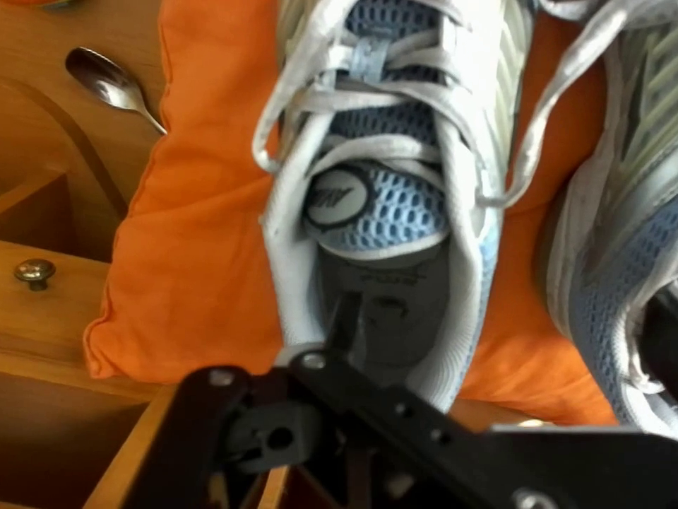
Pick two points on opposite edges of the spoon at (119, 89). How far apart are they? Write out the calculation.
True span ~ 3.2 cm
Edge pixels: (109, 104), (130, 75)
Span in pixels = sqrt((130 - 109)**2 + (104 - 75)**2) = 36 px
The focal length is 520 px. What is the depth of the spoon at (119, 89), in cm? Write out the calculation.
Depth = focal length * true span / span in pixels = 520 * 3.2 / 36 = 46.2 cm
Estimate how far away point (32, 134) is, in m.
0.47
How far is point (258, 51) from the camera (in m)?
0.23
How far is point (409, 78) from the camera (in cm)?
14.1
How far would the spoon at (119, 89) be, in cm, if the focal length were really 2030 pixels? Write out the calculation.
Depth = focal length * true span / span in pixels = 2030 * 3.2 / 36 = 180.4 cm
